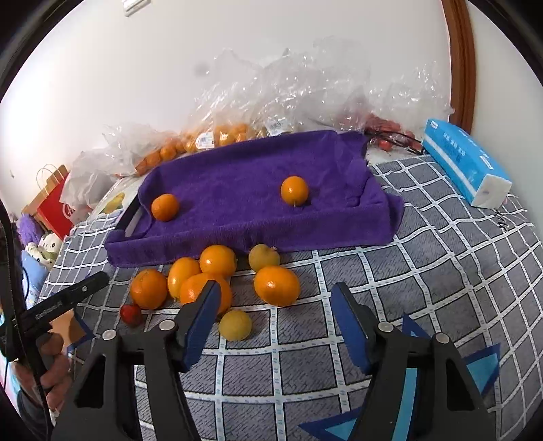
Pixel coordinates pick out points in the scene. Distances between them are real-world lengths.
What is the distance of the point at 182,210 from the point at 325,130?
25.3 cm

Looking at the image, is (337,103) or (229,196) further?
(337,103)

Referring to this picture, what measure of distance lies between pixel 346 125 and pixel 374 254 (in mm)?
258

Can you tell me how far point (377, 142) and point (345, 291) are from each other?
0.32 m

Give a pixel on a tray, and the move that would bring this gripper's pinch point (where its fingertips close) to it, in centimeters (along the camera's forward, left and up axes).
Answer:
(237,234), offset (5.5, 3.5, 3.3)

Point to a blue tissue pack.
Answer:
(465,166)

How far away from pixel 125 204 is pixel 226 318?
0.36 meters

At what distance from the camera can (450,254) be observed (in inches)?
5.59

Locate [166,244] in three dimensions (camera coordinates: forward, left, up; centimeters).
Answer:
(19.1, 11.1, -1.4)

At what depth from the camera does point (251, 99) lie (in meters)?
0.37

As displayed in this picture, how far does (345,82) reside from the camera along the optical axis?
0.26m

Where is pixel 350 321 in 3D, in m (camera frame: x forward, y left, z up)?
(0.081, -0.032, -0.040)

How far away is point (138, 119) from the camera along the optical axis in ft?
1.46

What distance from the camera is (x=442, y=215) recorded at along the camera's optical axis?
0.18 m

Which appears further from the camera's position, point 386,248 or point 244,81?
point 244,81

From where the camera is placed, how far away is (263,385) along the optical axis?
11.3 centimetres

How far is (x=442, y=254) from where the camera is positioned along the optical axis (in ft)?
0.48

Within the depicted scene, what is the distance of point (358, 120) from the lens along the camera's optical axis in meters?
0.31

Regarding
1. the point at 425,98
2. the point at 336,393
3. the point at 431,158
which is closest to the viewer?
the point at 336,393

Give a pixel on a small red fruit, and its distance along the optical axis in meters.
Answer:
[131,314], 0.150 meters
